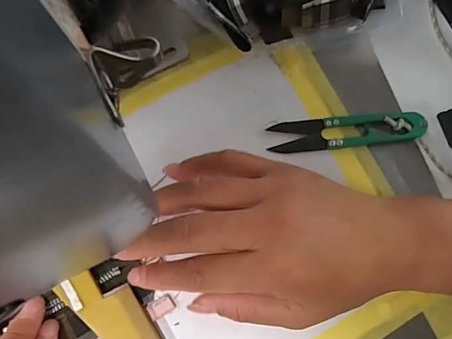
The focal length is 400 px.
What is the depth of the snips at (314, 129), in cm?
26.5
